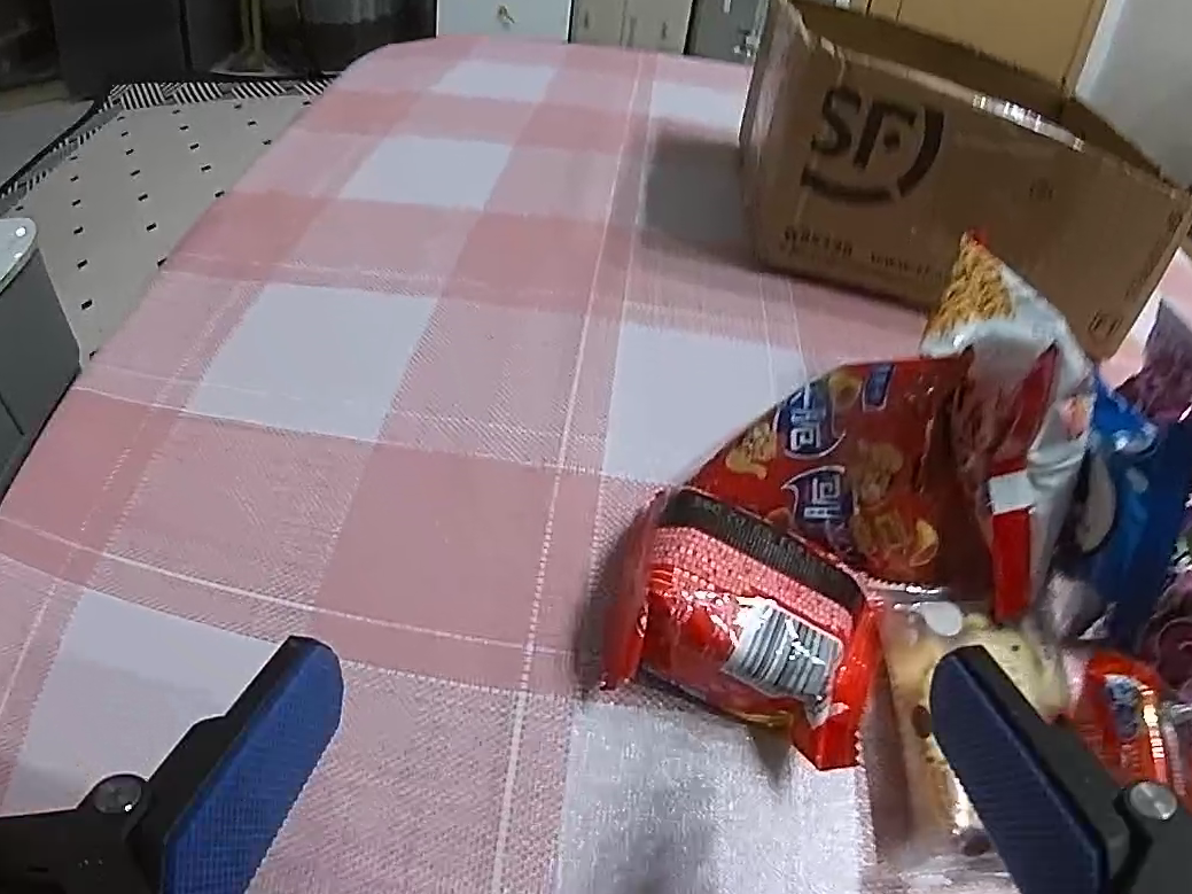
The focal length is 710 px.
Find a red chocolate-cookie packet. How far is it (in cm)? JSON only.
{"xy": [726, 605], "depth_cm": 18.0}
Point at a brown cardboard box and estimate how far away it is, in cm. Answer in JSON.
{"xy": [886, 144], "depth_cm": 30.1}
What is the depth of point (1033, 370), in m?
0.173
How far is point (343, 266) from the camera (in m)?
0.333
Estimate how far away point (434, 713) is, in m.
0.184
